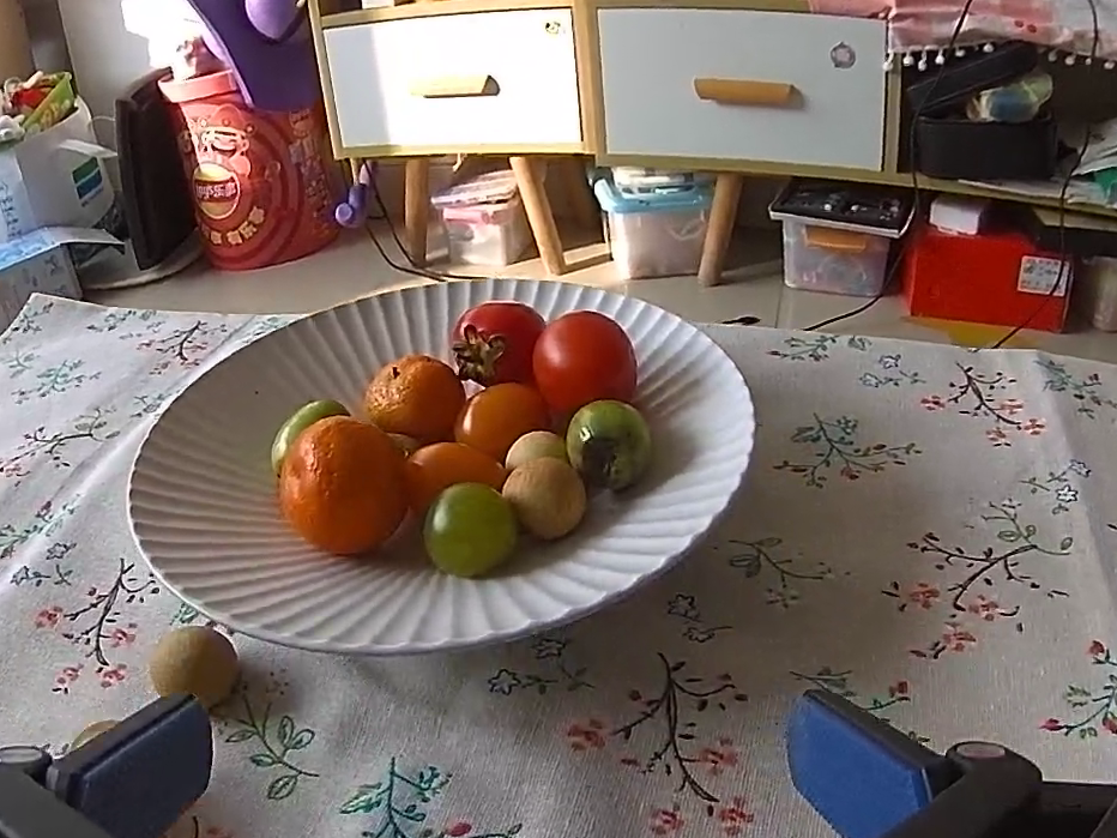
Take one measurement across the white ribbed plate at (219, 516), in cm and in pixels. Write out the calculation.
Real size ≈ 19.8 cm
Edges: (128, 493), (757, 442)
Apparent size = sqrt((757 - 128)^2 + (493 - 442)^2) = 631 px
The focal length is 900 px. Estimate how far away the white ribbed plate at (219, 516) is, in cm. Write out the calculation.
Distance = focal length * real size / apparent size = 900 * 19.8 / 631 = 28.2 cm
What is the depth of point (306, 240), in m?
1.402
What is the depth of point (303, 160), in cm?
134.3
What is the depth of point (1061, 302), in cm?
96.8
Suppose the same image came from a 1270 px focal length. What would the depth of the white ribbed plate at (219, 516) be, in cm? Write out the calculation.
Distance = focal length * real size / apparent size = 1270 * 19.8 / 631 = 39.9 cm
